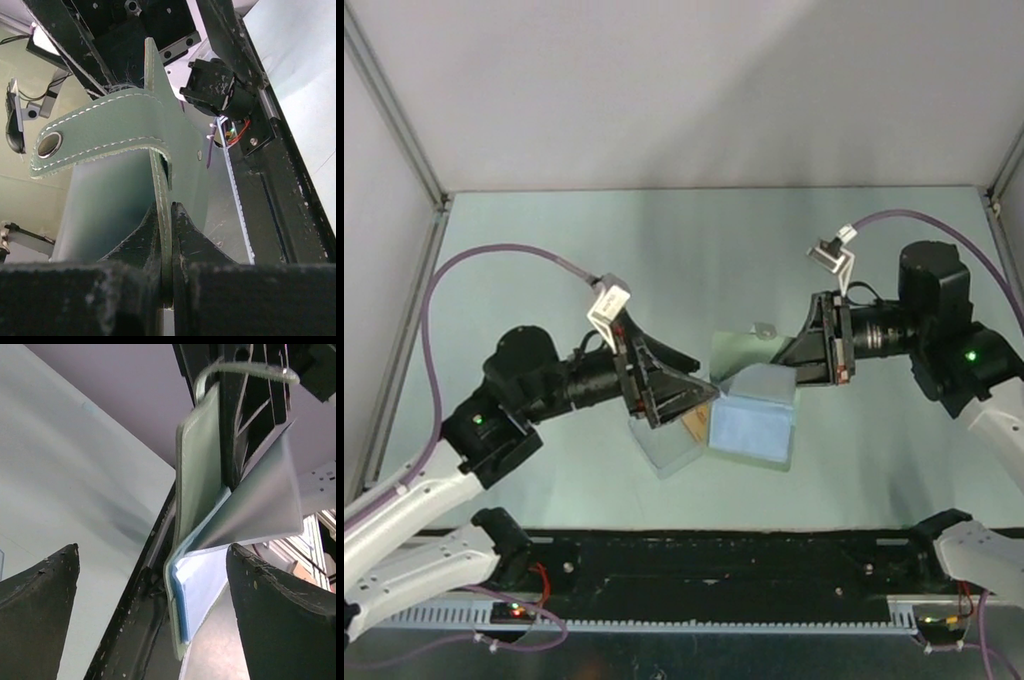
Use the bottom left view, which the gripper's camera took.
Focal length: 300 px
[request] Would you say the holder located at 198,484 is left or right of the gripper?
[reply] Right.
[request] What's the forward offset of the holder located at 198,484 from the fingertips along the tool axis?
[reply] 2.6 cm.
